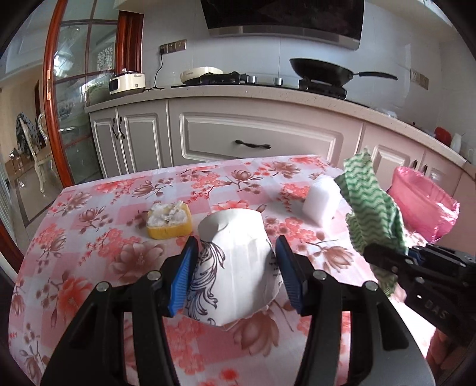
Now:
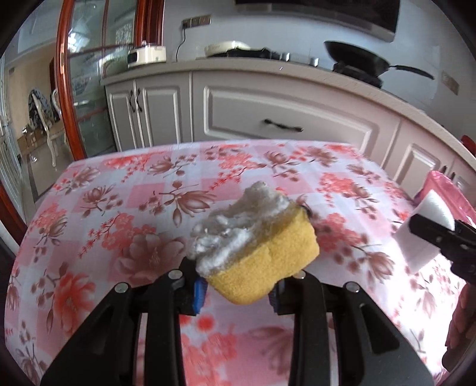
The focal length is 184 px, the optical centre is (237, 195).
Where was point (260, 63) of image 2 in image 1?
[228, 88]
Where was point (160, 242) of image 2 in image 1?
[144, 248]
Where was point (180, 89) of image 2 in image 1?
[158, 116]
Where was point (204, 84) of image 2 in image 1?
[180, 111]
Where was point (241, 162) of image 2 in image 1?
[210, 181]
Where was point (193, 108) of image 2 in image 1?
[171, 134]
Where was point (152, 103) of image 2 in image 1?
[133, 130]
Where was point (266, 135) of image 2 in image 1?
[237, 155]
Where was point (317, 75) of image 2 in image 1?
[279, 94]
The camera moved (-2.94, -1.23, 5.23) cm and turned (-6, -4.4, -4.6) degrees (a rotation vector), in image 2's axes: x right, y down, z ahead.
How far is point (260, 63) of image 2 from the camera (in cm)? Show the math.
Match in image 1: (228, 88)
Lens distortion: too large to triangulate
Depth by eye ~ 43.8 cm
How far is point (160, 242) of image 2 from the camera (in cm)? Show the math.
Match in image 1: (144, 248)
Lens distortion: too large to triangulate
Depth by eye ~ 18.9 cm
